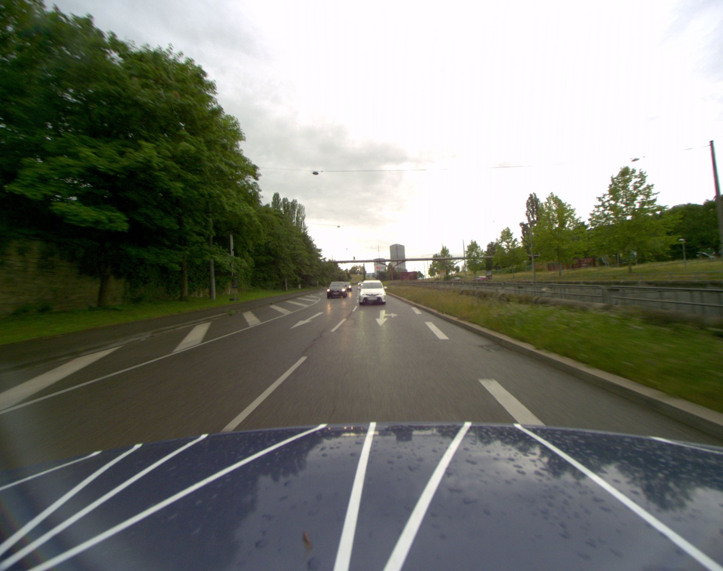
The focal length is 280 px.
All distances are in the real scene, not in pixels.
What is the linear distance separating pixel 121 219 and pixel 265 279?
30.1 m

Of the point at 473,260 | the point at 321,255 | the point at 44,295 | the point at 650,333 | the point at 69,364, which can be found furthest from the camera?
the point at 473,260

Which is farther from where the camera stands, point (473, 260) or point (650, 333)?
point (473, 260)

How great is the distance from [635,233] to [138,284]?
158ft

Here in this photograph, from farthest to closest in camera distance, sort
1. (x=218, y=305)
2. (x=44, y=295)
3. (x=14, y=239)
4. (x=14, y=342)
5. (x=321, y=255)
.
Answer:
(x=321, y=255) > (x=218, y=305) > (x=44, y=295) > (x=14, y=239) > (x=14, y=342)

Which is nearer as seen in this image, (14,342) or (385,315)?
(14,342)

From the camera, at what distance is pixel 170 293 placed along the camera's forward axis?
21.4 metres

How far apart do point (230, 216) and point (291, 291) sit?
19597mm

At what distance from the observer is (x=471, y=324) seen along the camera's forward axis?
869 centimetres

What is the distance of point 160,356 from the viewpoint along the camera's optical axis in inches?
283

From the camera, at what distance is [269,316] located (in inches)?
583

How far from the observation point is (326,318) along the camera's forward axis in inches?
514

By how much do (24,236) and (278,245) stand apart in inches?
1105

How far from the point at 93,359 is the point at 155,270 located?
49.9 ft

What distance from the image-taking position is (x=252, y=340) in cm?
866

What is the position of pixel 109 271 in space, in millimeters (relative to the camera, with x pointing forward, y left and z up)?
(14369, 12366, 696)

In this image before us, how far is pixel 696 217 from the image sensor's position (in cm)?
4945

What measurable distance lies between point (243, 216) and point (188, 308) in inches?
295

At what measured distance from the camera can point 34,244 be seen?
12758 millimetres

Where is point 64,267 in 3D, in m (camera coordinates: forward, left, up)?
(13.96, 14.05, 0.86)

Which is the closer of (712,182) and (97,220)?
(97,220)

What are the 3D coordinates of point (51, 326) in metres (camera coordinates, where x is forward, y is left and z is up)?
(10.77, 11.27, -1.50)

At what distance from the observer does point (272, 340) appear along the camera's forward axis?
336 inches
